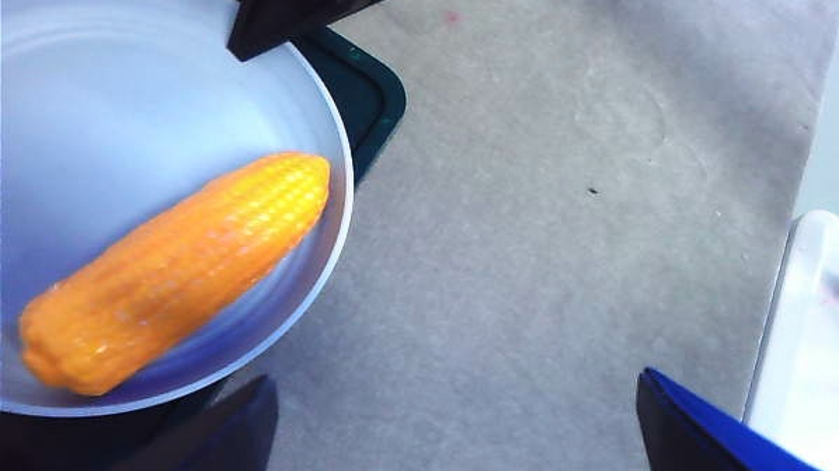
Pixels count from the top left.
Question: Need the left-right offset of the plate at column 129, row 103 wrt the fingertips. A rough figure will do.
Answer: 6 inches to the left

Question: Would you say the corn is left or right of the gripper?
Answer: left

Question: What is the remaining forward travel for the fingers to reach the plate? A rough figure will do.
Answer: 8 inches

Question: How far must I push the gripper forward so the fingertips line up with the corn? A rough figure will do.
Answer: 5 inches

